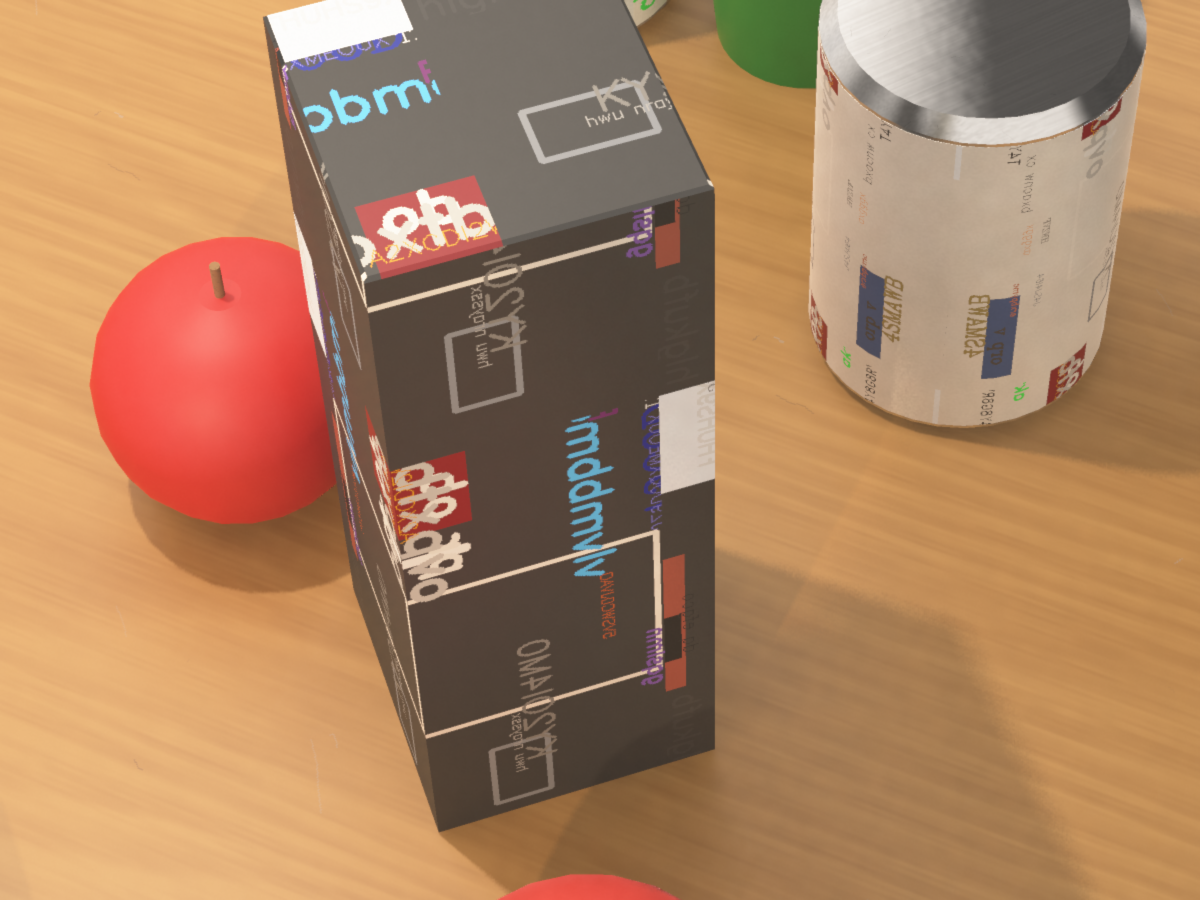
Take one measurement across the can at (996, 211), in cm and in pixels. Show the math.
True span ≈ 7.2 cm
Endpoints: (812, 205), (1120, 216)
Apparent span = sqrt((1120 - 812)^2 + (216 - 205)^2) = 308 px
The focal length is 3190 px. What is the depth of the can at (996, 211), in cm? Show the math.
Depth = focal length * true span / apparent span = 3190 * 7.2 / 308 = 74.6 cm
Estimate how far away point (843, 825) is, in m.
0.721
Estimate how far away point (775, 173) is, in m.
0.841
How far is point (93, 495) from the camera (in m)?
0.783
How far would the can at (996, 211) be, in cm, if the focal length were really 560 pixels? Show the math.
Depth = focal length * true span / apparent span = 560 * 7.2 / 308 = 13.1 cm
